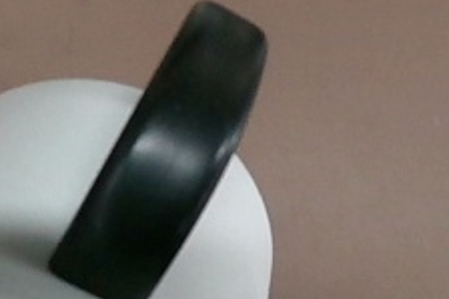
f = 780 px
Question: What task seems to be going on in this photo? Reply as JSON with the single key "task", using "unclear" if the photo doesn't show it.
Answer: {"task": "unclear"}

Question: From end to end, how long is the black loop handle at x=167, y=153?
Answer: 4.2 cm.

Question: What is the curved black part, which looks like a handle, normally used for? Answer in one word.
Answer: Holding

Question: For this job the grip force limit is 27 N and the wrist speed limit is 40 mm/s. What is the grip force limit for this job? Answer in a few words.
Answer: 27 N

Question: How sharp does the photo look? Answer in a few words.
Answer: Soft and slightly blurry

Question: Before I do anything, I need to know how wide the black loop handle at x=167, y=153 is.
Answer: 1.4 cm.

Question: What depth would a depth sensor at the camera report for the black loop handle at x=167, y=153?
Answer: 10.0 cm.

